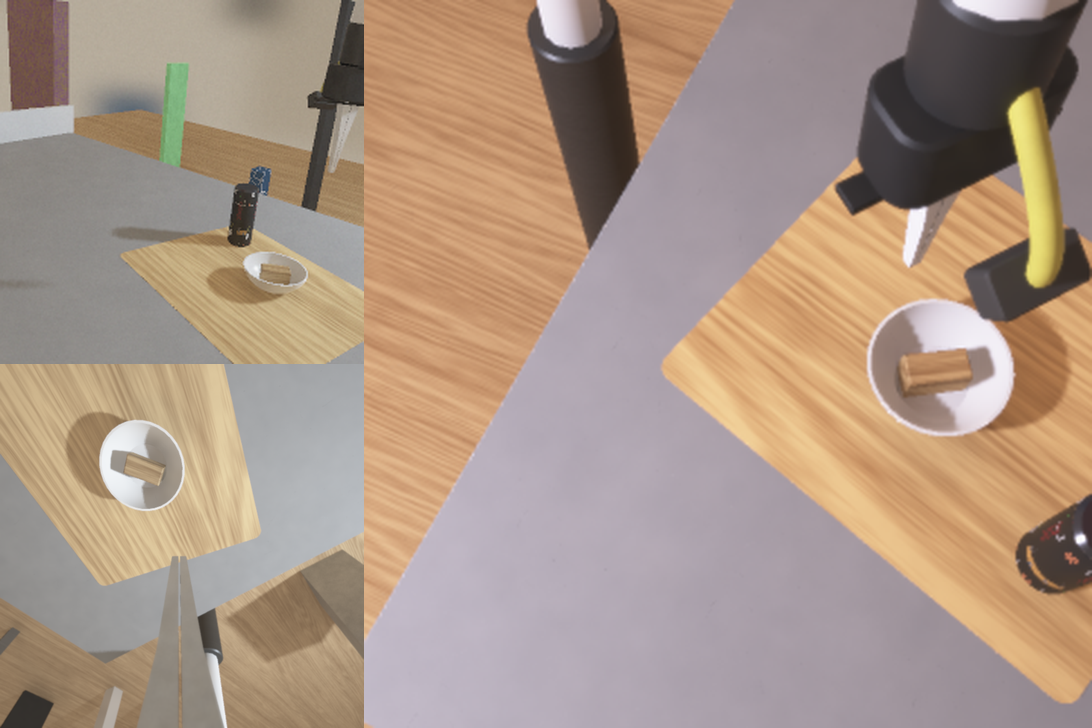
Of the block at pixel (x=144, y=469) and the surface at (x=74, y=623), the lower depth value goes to the block at pixel (x=144, y=469).
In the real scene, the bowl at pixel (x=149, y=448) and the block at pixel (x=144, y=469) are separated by 4.2 cm, point to point.
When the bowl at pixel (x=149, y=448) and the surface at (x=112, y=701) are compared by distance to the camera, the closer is the bowl at pixel (x=149, y=448).
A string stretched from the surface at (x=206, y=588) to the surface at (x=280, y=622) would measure 162.4 cm.
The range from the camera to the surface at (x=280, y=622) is 171.6 cm.
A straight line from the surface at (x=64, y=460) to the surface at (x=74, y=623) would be 38.7 cm long.
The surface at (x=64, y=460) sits 30.9 cm from the camera.
